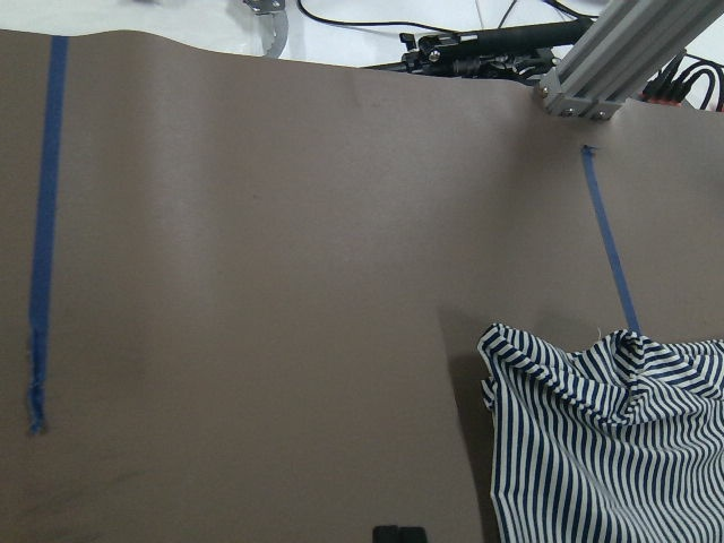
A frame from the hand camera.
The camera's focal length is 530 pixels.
Measured from the camera, the spot at pixel <675, 348> is sixteen inches away.
The depth of the spot at pixel <197, 72> is fifteen inches.
Seen from the camera, the spot at pixel <674, 289> lies at a depth of seventeen inches.
The z-distance from the camera to the spot at pixel <447, 35> is twenty inches.
The picture puts the spot at pixel <243, 402> at a depth of twelve inches.
The distance from the spot at pixel <674, 289> to the spot at pixel <546, 313> is five inches.
A straight line from the spot at pixel <675, 348> to the spot at pixel <447, 35> would be fourteen inches long.
The spot at pixel <373, 451> is at a depth of twelve inches.
